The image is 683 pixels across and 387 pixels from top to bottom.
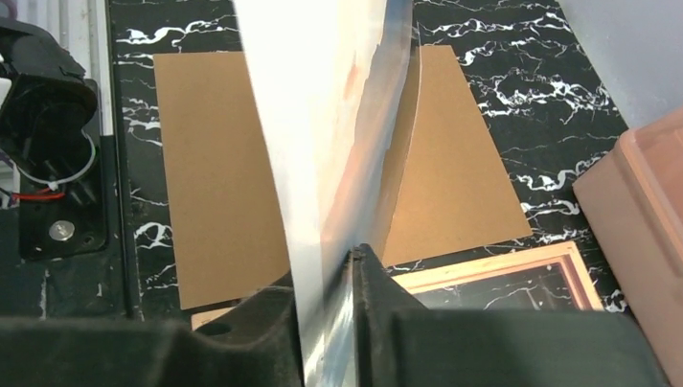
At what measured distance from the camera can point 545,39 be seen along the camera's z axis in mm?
676

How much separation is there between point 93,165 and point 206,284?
6.51 inches

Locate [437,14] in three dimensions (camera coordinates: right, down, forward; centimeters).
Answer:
(14.9, -27.7, 64.2)

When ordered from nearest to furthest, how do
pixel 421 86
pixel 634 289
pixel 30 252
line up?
pixel 30 252, pixel 634 289, pixel 421 86

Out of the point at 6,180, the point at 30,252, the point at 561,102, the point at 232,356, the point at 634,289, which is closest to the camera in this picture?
the point at 232,356

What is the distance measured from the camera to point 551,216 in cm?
52.2

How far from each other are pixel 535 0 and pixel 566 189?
37.4 centimetres

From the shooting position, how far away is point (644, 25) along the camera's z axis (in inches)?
24.08

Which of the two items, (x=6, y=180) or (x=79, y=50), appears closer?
(x=6, y=180)

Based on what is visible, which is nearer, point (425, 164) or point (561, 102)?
point (425, 164)

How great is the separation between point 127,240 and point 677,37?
0.754m

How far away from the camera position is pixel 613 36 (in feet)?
2.156

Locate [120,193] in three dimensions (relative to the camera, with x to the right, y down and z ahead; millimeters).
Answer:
(-222, 1, 424)

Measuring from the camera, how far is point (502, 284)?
46.2 cm

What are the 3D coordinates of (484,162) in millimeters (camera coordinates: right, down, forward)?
(186, -40, 533)

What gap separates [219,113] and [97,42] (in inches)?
6.66

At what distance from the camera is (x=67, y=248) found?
15.26 inches

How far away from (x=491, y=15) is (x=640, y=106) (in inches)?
10.79

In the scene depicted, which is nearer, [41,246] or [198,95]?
[41,246]

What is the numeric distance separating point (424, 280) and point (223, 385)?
0.401m

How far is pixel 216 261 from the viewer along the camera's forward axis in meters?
0.409

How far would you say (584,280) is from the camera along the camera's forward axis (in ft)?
1.546

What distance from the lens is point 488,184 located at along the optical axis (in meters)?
0.519
